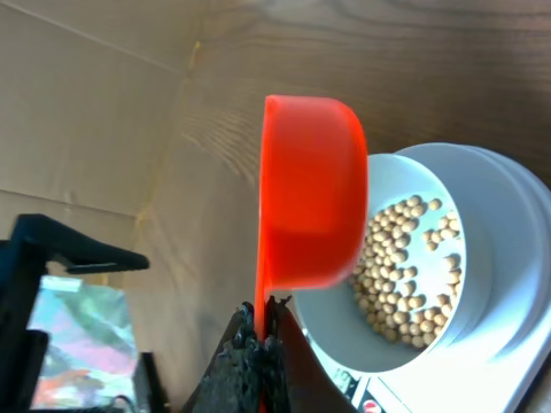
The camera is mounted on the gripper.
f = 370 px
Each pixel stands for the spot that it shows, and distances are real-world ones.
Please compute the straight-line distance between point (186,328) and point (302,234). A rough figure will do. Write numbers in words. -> fifty-four centimetres
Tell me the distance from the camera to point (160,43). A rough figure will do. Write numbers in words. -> eighty-four centimetres
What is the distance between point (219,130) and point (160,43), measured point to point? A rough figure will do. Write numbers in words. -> thirty-six centimetres
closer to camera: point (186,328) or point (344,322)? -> point (344,322)
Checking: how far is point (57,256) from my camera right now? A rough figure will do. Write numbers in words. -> twenty-five centimetres
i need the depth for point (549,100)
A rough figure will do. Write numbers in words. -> twenty-three centimetres
